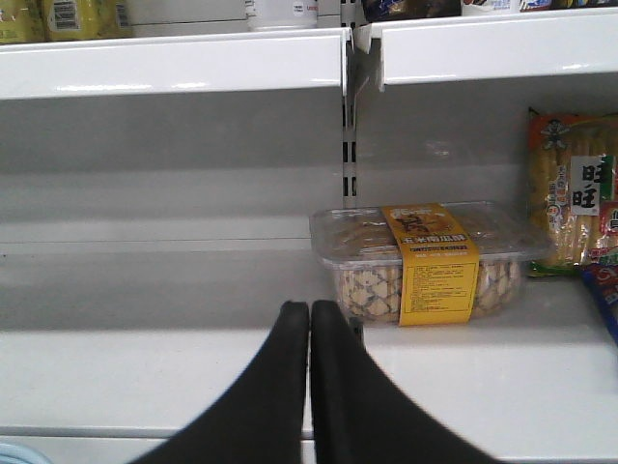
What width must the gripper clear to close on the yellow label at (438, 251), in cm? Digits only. 7.3
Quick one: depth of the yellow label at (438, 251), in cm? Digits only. 46.7
